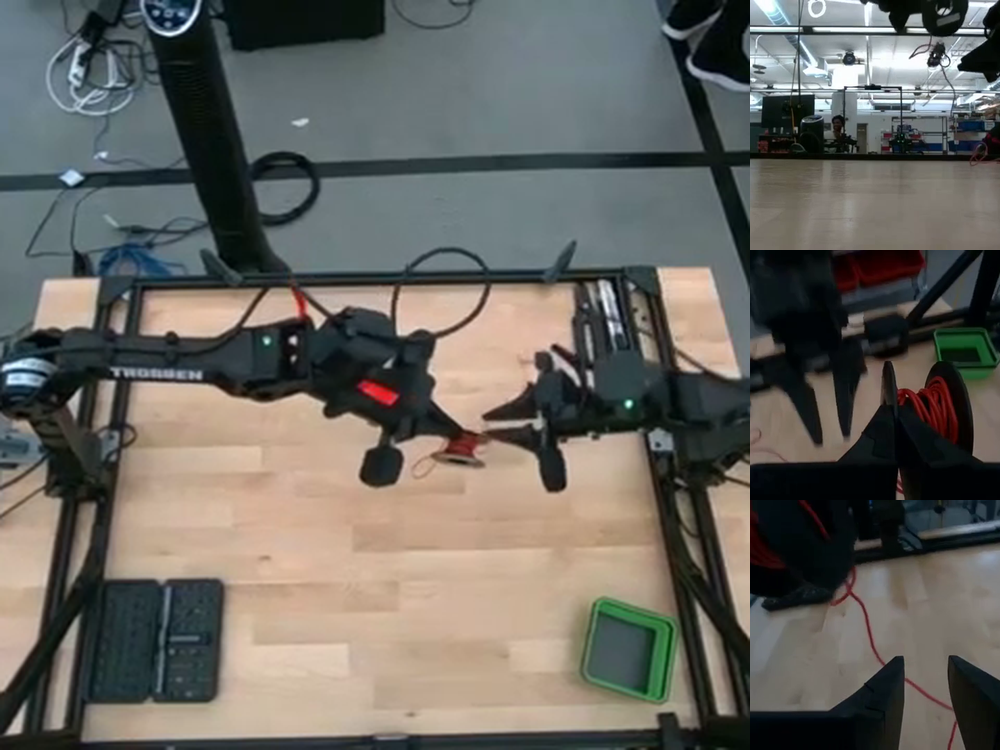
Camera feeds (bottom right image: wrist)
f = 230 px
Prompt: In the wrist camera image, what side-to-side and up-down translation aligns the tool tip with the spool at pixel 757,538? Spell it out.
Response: Left: eight centimetres, up: six centimetres.

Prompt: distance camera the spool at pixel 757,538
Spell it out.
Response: Ten centimetres.

